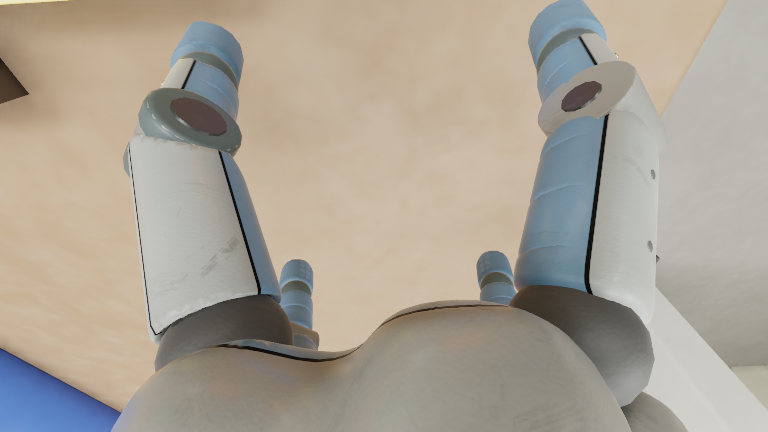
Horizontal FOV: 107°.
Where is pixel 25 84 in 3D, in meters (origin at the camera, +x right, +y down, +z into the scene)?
(-0.293, -0.107, 0.235)

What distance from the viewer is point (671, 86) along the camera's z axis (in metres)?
0.244

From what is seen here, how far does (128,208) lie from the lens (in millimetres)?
316

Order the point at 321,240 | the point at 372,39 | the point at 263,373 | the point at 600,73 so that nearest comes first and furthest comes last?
the point at 263,373 < the point at 600,73 < the point at 372,39 < the point at 321,240

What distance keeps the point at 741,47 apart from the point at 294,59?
1520 mm

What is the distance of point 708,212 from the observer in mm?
1411

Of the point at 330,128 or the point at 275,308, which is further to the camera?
the point at 330,128

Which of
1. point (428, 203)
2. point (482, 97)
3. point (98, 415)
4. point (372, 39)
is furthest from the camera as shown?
point (98, 415)

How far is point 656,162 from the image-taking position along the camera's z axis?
6.1cm

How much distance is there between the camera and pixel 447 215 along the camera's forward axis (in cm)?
33.0

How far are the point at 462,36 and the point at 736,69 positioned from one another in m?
1.451

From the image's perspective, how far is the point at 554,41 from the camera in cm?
9.1

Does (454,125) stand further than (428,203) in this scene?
No

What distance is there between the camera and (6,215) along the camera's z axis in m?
0.320

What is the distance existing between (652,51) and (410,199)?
23.2 centimetres

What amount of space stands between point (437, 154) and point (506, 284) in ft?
0.512

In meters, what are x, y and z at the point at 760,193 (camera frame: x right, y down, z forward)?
(1.759, -0.105, 1.342)

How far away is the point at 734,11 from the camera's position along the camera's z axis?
2.927 feet

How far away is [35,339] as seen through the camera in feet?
1.606

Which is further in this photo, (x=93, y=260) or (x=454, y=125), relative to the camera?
(x=93, y=260)

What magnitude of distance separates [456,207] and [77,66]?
0.355m

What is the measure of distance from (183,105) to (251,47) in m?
0.191

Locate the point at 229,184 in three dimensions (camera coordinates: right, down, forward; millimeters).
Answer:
(-35, -7, 64)
